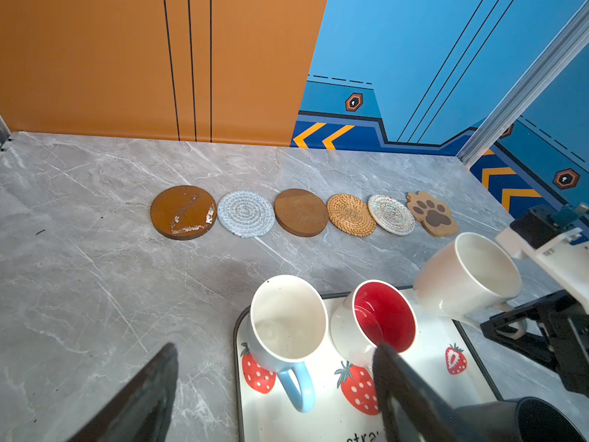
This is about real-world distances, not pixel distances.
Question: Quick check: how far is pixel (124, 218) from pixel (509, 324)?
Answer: 21.3 inches

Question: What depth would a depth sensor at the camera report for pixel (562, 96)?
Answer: 25.4 inches

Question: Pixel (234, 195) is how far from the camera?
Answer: 18.6 inches

